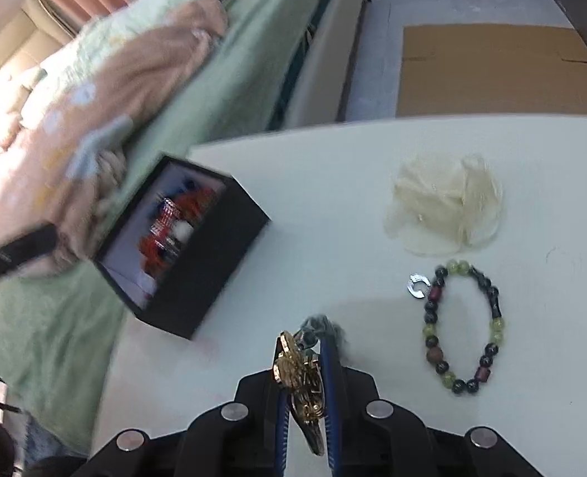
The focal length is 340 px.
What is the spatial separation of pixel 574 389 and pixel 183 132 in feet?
1.547

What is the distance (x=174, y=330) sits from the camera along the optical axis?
9.20 inches

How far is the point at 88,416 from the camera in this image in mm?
270

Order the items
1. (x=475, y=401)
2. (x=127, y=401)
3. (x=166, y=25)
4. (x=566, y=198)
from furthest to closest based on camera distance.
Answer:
(x=166, y=25)
(x=127, y=401)
(x=566, y=198)
(x=475, y=401)

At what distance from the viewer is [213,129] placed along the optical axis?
426 millimetres

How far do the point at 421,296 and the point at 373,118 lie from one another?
82.3cm

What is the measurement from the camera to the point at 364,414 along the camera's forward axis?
76 mm

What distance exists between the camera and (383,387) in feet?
0.587

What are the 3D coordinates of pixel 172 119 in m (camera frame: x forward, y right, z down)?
(0.455, -0.175, -0.174)

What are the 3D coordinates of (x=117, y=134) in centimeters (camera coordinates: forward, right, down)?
(43.0, -25.3, -15.2)

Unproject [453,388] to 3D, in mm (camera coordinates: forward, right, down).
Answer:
(159, 87, 80)

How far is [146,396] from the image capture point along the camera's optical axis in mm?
244

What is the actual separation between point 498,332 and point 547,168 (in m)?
0.124

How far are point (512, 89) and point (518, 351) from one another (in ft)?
2.993

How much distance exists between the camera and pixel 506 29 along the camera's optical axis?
86.7 centimetres

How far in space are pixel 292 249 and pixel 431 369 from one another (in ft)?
0.425

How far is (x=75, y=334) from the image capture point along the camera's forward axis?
0.328 meters

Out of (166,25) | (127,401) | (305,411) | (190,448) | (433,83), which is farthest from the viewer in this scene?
(433,83)

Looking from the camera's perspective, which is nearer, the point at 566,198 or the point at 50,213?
the point at 566,198

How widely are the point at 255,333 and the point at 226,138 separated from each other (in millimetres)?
301

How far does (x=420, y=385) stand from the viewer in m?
0.170
